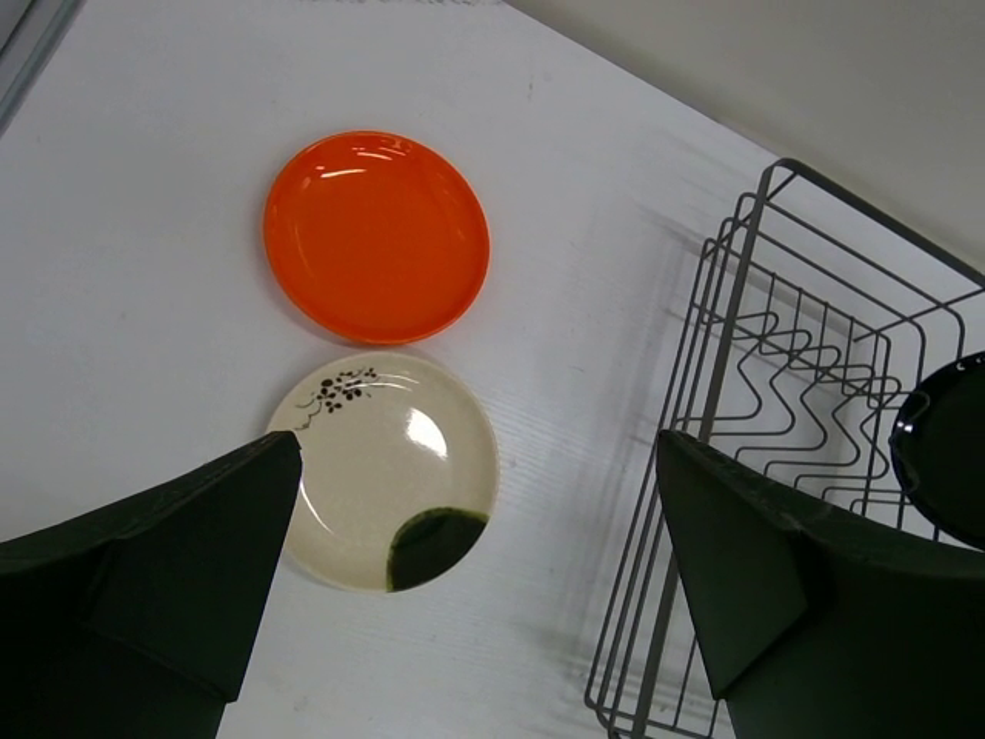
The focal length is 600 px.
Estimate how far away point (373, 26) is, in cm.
44.5
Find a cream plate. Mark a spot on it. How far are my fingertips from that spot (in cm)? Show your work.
Where the fingertips would meet: at (472, 444), depth ≈ 14.9 cm
Cream plate: at (397, 442), depth ≈ 39.7 cm
Forward = object depth - fingertip depth = 39.7 - 14.9 = 24.8 cm
Right of the fingertips ≈ -5.9 cm
Down from the fingertips ≈ 2.6 cm
Distance = sqrt(forward^2 + right^2 + down^2) = sqrt(24.8^2 + (-5.9)^2 + 2.6^2) = 25.6 cm
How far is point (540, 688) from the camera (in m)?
0.403
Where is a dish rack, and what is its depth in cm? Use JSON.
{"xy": [816, 316], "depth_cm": 54.1}
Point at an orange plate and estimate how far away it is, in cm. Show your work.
Position in the image: (374, 227)
Opposite edges: (295, 157), (456, 318)
Size in pixels = sqrt((456 - 295)^2 + (318 - 157)^2) = 228 px
Actual size ≈ 15.1 cm
Distance from the camera = focal length * actual size / size in pixels = 600 * 15.1 / 228 = 39.7 cm
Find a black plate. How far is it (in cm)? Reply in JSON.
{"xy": [939, 430], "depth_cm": 43.1}
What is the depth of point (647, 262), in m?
0.491
